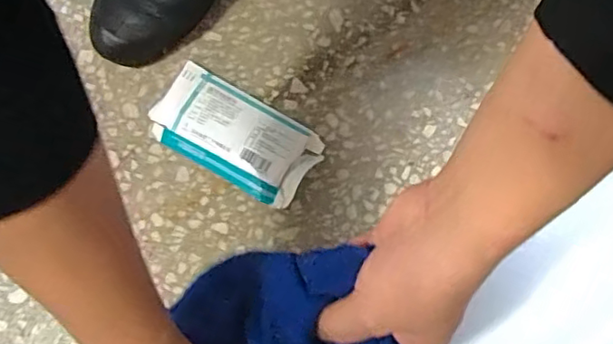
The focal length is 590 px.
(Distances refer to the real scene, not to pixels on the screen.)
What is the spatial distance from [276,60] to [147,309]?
305mm

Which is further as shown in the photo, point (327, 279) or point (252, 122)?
point (252, 122)

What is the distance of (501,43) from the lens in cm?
53.7

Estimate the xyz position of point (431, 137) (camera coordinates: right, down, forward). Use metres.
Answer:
(0.111, -0.031, 0.522)

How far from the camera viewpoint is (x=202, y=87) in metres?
0.522

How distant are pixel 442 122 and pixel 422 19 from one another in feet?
0.332

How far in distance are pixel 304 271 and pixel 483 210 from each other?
0.397 feet

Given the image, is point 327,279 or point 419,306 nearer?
point 419,306

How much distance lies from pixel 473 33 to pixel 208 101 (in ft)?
0.823

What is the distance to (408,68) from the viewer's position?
0.537 m

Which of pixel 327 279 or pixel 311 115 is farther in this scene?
pixel 311 115

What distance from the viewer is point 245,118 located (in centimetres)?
51.5

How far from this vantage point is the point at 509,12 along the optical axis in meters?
0.541

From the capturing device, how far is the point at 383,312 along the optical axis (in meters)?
0.298

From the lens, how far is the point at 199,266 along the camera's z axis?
0.501 metres

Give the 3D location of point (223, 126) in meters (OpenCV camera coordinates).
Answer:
(-0.072, -0.040, 0.509)

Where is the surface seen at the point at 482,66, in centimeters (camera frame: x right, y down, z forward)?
(16.1, -9.6, 53.5)

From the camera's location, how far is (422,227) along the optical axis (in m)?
0.291

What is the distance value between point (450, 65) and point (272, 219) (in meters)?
0.214

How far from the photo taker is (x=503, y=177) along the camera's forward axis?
0.852ft

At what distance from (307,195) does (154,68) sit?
18.6cm

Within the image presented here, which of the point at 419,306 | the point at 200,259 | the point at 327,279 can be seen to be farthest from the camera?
the point at 200,259

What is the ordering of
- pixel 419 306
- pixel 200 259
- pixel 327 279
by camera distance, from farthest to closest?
pixel 200 259 → pixel 327 279 → pixel 419 306
